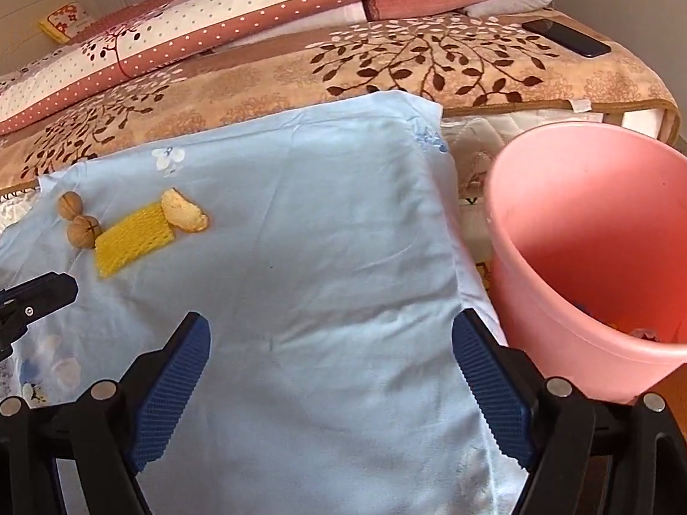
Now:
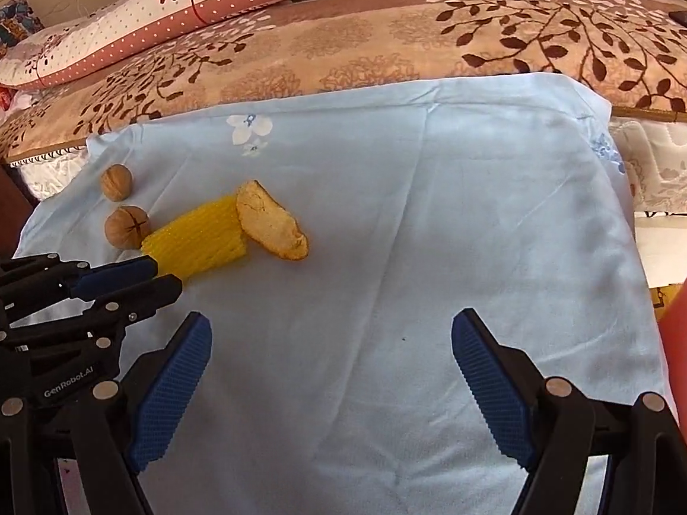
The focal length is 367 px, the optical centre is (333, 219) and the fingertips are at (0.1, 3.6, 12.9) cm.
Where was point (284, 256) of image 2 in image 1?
[194, 230]
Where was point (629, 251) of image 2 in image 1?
[430, 195]
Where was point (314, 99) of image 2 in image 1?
[214, 132]
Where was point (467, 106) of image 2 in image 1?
[321, 123]
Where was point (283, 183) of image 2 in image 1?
[194, 190]
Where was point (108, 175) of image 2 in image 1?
[63, 199]
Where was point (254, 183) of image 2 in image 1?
[172, 190]
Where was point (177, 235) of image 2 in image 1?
[121, 231]
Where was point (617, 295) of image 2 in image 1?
[418, 221]
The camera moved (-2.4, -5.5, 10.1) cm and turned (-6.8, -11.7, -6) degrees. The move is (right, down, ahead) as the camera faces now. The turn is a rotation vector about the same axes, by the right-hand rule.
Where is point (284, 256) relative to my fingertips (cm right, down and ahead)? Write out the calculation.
Same point in image 1: (194, 230)
Lens distortion: small
Corrected for the turn = (194, 230) rotated by (6.8, 11.7, 6) degrees = (276, 177)
Shift in y = 177 − 256 = -79 px
Pixels from centre = 177 − 219 = -42 px
Depth = (focal length × move down − pixels from centre × move ahead) / shift = (367 × (-5.5) − (-42) × 10.1) / (-79) = (-2018.5 − (-424.2)) / (-79) = -1594.3 / (-79) = 20.2 cm
Right of the camera = (x − centre x) × depth / focal length = (284 − 333) × 20.2 / 367 = -2.7 cm
Down from the camera = (y − centre y) × depth / focal length = (256 − 219) × 20.2 / 367 = 2.0 cm
From the fingertips = (right, down, depth) − fingertips = (-2.7, 2.0, 20.2) − (0.1, 3.6, 12.9) = (-2.8, -1.6, 7.3) cm
Between the fingers? no
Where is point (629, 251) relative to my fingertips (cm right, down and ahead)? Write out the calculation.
Same point in image 1: (430, 195)
Lens distortion: too large to triangulate
Depth by eye ≈ 14.2 cm
Right of the camera ≈ 15.2 cm
Down from the camera ≈ 1.7 cm
From the fingertips = (right, down, depth) − fingertips = (15.2, 1.7, 14.2) − (0.1, 3.6, 12.9) = (15.1, -1.9, 1.3) cm
Between the fingers? no
